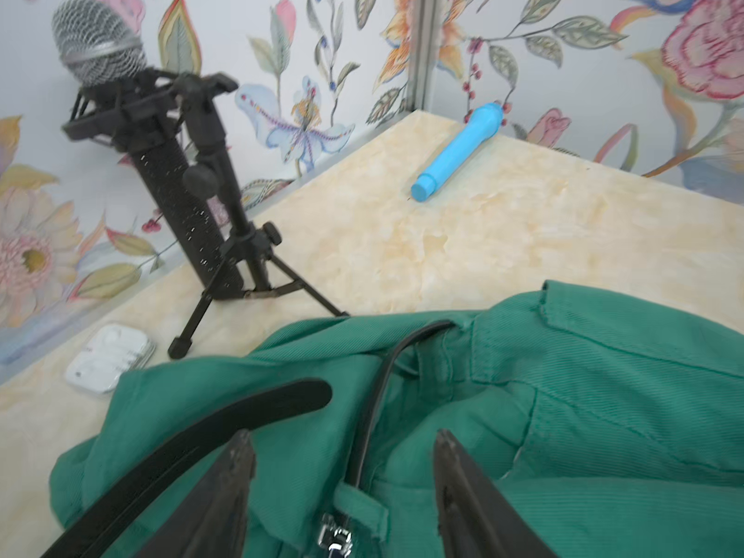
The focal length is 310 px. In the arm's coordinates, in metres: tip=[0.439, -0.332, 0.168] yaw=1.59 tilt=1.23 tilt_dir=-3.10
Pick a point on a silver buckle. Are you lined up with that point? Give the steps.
Silver buckle: pixel (336, 535)
Going straight down, the gripper lands at: (356, 508)
Gap right in the image ≈ -0.011 m
Gap up in the image ≈ -0.010 m
Image right, in the arm's axes = (cos(yaw), sin(yaw)) = (cos(1.59), sin(1.59)) = (-0.019, 1.000)
Image up, in the arm's axes = (-sin(yaw), cos(yaw)) = (-1.000, -0.019)
Move = gap right × image right + gap up × image up = -0.011 × (-0.019, 1.000) + (-0.010) × (-1.000, -0.019) = (0.010, -0.011) m
Goal = tip + move = (0.439, -0.332) + (0.010, -0.011) = (0.449, -0.343) m
Distance to move = √(0.010² + (-0.011)²) = 0.015 m
Lined up (within 0.02 m)? 0.015 < 0.02, so yes
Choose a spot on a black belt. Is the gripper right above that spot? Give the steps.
Black belt: pixel (201, 435)
Going straight down, the gripper lands at: (356, 508)
Gap right in the image ≈ -0.096 m
Gap up in the image ≈ 0.038 m
Image right, in the arm's axes = (cos(yaw), sin(yaw)) = (cos(1.59), sin(1.59)) = (-0.019, 1.000)
Image up, in the arm's axes = (-sin(yaw), cos(yaw)) = (-1.000, -0.019)
Move = gap right × image right + gap up × image up = -0.096 × (-0.019, 1.000) + 0.038 × (-1.000, -0.019) = (-0.036, -0.097) m
Goal = tip + move = (0.439, -0.332) + (-0.036, -0.097) = (0.403, -0.429) m
Distance to move = √((-0.036)² + (-0.097)²) = 0.103 m
Lined up (within 0.02 m)? 0.103 ≥ 0.02, so no
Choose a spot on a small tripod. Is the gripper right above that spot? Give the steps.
Small tripod: pixel (225, 180)
Going straight down, the gripper lands at: (356, 508)
Gap right in the image ≈ -0.082 m
Gap up in the image ≈ 0.163 m
Image right, in the arm's axes = (cos(yaw), sin(yaw)) = (cos(1.59), sin(1.59)) = (-0.019, 1.000)
Image up, in the arm's axes = (-sin(yaw), cos(yaw)) = (-1.000, -0.019)
Move = gap right × image right + gap up × image up = -0.082 × (-0.019, 1.000) + 0.163 × (-1.000, -0.019) = (-0.161, -0.085) m
Goal = tip + move = (0.439, -0.332) + (-0.161, -0.085) = (0.278, -0.417) m
Distance to move = √((-0.161)² + (-0.085)²) = 0.182 m
Lined up (within 0.02 m)? 0.182 ≥ 0.02, so no
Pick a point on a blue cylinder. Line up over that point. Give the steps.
Blue cylinder: pixel (459, 149)
Going straight down, the gripper lands at: (356, 508)
Gap right in the image ≈ 0.160 m
Gap up in the image ≈ 0.400 m
Image right, in the arm's axes = (cos(yaw), sin(yaw)) = (cos(1.59), sin(1.59)) = (-0.019, 1.000)
Image up, in the arm's axes = (-sin(yaw), cos(yaw)) = (-1.000, -0.019)
Move = gap right × image right + gap up × image up = 0.160 × (-0.019, 1.000) + 0.400 × (-1.000, -0.019) = (-0.403, 0.152) m
Goal = tip + move = (0.439, -0.332) + (-0.403, 0.152) = (0.036, -0.180) m
Distance to move = √((-0.403)² + 0.152²) = 0.431 m
Lined up before the move (within 0.02 m)? 0.431 ≥ 0.02, so no
